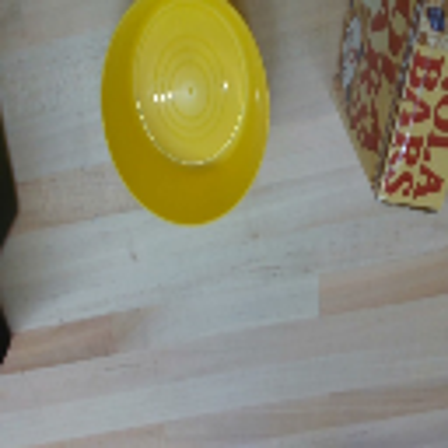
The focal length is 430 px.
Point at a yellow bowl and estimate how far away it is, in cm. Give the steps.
Location: (187, 96)
Endpoints: (103, 112), (267, 112)
Size in pixels = 267 - 103 = 164 px
True size ≈ 12.1 cm
Depth = focal length · true size / size in pixels = 430 · 12.1 / 164 = 31.7 cm
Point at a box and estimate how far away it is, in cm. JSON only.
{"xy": [390, 82], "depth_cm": 23.4}
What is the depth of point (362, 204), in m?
0.367
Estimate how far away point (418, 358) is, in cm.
42.5
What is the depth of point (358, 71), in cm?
28.4
